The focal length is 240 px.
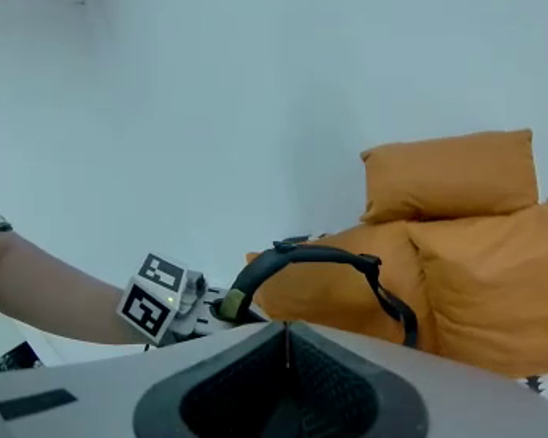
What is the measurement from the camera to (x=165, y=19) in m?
0.75

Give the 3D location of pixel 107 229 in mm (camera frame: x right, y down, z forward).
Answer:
(-865, 56, 1123)

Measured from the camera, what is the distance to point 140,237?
1177 mm

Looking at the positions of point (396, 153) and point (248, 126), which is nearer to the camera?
point (396, 153)

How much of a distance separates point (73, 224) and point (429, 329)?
56.68 inches

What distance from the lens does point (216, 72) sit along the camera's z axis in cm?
70.5

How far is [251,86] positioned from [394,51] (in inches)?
15.94

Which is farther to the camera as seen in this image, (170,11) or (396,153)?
(170,11)

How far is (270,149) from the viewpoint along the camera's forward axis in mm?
698

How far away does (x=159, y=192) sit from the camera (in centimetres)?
107.7

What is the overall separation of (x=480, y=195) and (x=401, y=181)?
135mm

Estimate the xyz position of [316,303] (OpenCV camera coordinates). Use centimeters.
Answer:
(9.5, 19.3, 52.0)

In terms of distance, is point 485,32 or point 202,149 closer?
point 485,32

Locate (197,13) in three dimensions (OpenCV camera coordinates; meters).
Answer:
(-0.273, -0.697, 0.653)

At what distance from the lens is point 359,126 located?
518 mm

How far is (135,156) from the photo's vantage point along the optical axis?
3.520 ft

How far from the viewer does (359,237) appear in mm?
472

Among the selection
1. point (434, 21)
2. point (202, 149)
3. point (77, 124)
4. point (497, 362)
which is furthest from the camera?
point (77, 124)

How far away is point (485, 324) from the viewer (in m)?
0.26

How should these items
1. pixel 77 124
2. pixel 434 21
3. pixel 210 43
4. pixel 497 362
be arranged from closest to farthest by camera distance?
pixel 497 362 < pixel 434 21 < pixel 210 43 < pixel 77 124

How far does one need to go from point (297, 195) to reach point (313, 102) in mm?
267

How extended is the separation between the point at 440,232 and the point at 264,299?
470mm

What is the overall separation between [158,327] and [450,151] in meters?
0.49
